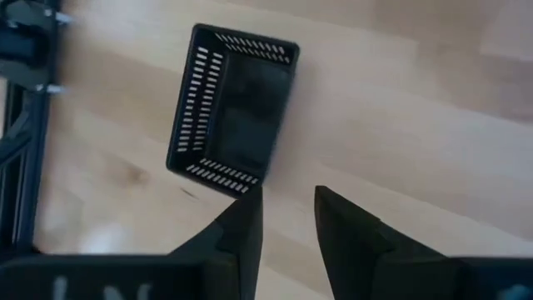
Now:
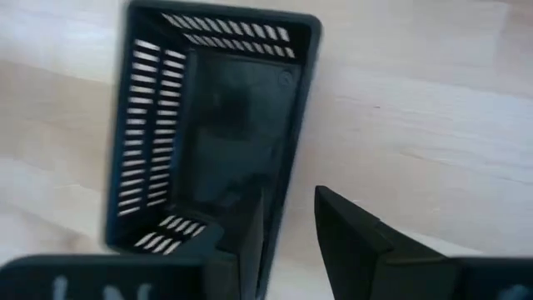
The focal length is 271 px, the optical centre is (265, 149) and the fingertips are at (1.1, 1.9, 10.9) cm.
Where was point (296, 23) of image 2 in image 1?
[286, 46]
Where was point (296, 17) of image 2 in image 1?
[285, 43]
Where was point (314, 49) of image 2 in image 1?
[295, 61]
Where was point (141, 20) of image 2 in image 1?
[202, 35]
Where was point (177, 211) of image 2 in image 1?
[209, 155]
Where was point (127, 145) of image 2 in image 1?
[186, 108]
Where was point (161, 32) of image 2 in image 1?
[212, 42]
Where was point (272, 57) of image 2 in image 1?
[276, 61]
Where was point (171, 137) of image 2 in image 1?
[210, 107]
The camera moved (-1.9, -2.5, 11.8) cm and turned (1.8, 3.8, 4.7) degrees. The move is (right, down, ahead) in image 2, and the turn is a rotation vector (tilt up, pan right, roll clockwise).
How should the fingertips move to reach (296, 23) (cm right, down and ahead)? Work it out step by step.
In image 1: (286, 46)
Lens distortion: small
Without the rotation = (286, 46) rotated by (-1.8, -3.8, -4.7) degrees = (260, 55)
Parallax in x = 260 - 296 = -36 px
Pixels from centre = 260 - 265 = -5 px
Depth = (focal length · move right - pixels from centre · move ahead) / parallax = (271 · (-1.9) - (-5) · 11.8) / (-36) = (-514.9 - (-59)) / (-36) = -455.9 / (-36) = 12.7 cm
Right of the camera = (x - centre x) · depth / focal length = (296 - 265) · 12.7 / 271 = 1.5 cm
Down from the camera = (y - centre y) · depth / focal length = (23 - 149) · 12.7 / 271 = -5.9 cm
Offset = (right, down, depth) - fingertips = (1.5, -5.9, 12.7) - (1.1, 1.9, 10.9) = (0.4, -7.8, 1.8) cm
Between the fingers? no
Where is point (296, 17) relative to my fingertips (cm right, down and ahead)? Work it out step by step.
In image 1: (285, 43)
Lens distortion: small
Without the rotation = (285, 43) rotated by (-1.8, -3.8, -4.7) degrees = (259, 52)
Parallax in x = 259 - 296 = -37 px
Pixels from centre = 259 - 265 = -6 px
Depth = (focal length · move right - pixels from centre · move ahead) / parallax = (271 · (-1.9) - (-6) · 11.8) / (-37) = (-514.9 - (-70.8)) / (-37) = -444.1 / (-37) = 12.0 cm
Right of the camera = (x - centre x) · depth / focal length = (296 - 265) · 12.0 / 271 = 1.4 cm
Down from the camera = (y - centre y) · depth / focal length = (17 - 149) · 12.0 / 271 = -5.8 cm
Offset = (right, down, depth) - fingertips = (1.4, -5.8, 12.0) - (1.1, 1.9, 10.9) = (0.3, -7.7, 1.1) cm
Between the fingers? no
